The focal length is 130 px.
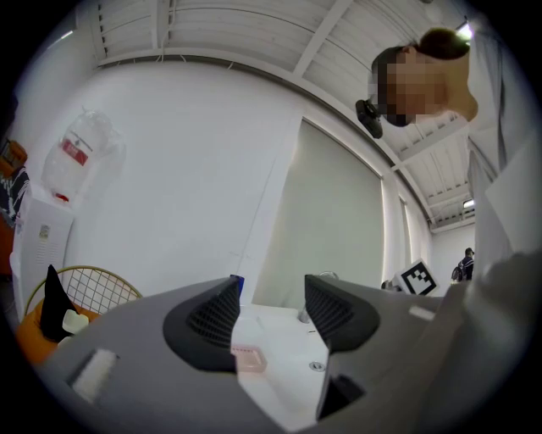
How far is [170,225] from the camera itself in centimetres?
45.3

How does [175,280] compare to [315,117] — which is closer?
[175,280]

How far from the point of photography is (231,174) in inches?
24.15

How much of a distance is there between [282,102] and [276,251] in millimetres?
1354

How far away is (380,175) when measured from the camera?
157.8cm

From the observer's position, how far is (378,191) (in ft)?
4.945

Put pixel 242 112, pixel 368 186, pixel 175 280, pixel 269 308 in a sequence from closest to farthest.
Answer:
pixel 175 280, pixel 269 308, pixel 242 112, pixel 368 186

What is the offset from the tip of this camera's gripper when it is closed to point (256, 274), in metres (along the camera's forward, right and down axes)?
(0.419, -0.077, 0.198)

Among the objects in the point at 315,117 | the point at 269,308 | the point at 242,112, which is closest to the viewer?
the point at 269,308

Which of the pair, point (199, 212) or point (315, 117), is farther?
point (315, 117)

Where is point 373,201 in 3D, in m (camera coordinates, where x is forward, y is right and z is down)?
(1.362, 1.291, -0.198)

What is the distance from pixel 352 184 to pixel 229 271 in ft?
4.681

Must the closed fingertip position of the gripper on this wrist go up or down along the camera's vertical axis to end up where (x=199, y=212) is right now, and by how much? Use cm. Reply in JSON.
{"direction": "up", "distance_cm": 7.3}

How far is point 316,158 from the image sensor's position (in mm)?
1116

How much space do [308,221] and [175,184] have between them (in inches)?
32.64

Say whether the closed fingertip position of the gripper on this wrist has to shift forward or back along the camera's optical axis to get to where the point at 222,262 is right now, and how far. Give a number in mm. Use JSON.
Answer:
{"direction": "forward", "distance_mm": 383}

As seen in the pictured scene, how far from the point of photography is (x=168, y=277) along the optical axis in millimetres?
399

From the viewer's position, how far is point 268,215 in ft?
2.044

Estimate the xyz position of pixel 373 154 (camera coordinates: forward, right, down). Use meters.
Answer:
(1.364, 1.370, -0.845)

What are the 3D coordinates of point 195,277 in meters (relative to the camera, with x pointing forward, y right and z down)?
(0.438, -0.307, 0.244)

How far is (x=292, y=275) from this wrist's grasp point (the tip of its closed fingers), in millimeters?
718

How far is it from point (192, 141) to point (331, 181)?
112.9 centimetres

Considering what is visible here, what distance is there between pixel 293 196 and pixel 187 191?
2.169ft

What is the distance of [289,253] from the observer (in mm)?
775

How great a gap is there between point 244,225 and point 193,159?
42.9 cm

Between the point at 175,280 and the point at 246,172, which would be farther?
the point at 246,172

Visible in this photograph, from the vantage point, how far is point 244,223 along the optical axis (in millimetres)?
571
